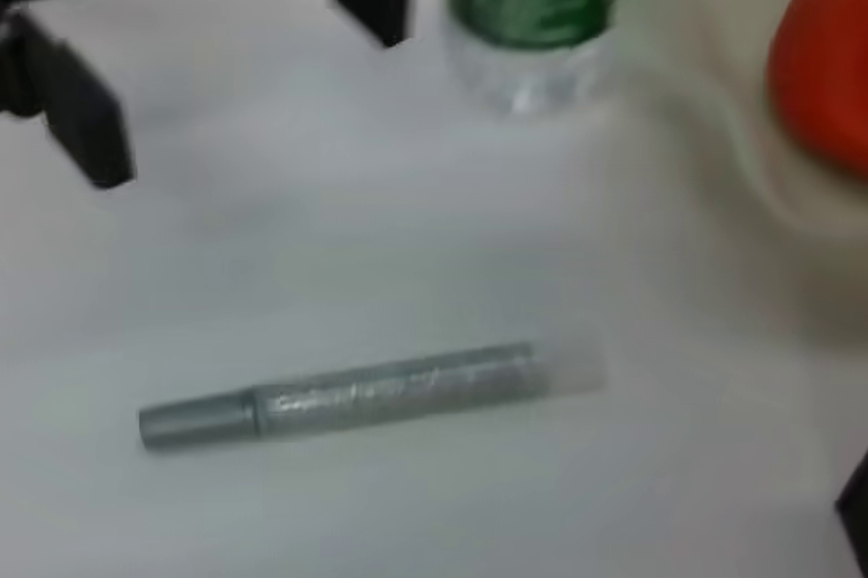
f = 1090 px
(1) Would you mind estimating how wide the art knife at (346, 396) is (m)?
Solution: 0.016 m
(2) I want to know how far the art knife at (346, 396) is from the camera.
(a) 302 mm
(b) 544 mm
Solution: a
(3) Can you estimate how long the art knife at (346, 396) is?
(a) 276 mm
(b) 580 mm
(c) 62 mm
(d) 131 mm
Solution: d
